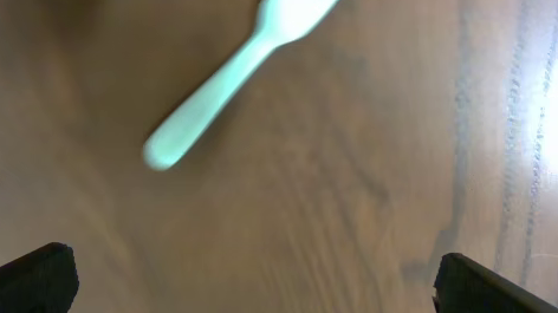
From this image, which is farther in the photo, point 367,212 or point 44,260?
point 367,212

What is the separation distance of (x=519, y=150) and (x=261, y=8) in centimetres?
14.8

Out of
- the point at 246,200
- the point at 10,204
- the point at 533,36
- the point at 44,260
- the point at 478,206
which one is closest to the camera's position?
the point at 44,260

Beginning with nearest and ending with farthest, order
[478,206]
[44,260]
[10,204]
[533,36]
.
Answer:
[44,260], [533,36], [478,206], [10,204]

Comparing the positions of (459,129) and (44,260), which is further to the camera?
(459,129)

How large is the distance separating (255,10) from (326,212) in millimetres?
121

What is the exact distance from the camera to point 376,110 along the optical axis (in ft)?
0.67

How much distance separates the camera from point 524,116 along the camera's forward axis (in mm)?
193

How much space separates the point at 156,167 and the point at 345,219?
0.12m

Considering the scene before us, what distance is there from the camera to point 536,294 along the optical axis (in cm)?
22.3

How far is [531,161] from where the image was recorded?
0.654 feet

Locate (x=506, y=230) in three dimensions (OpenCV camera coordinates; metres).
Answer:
(0.121, 0.039, 0.214)

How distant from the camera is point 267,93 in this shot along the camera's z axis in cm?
21.2

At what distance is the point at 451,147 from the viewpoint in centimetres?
20.4

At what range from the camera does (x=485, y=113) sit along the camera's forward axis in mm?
195

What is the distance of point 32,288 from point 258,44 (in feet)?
0.52

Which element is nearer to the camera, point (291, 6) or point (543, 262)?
point (291, 6)

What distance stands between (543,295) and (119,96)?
26.8cm

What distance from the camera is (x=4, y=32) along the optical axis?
228 millimetres

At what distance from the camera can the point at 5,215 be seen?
28.0 centimetres

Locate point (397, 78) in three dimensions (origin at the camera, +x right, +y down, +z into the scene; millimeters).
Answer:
(60, -40, 197)

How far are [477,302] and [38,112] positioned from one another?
0.26m

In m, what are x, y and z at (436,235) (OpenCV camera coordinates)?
(0.088, 0.044, 0.222)
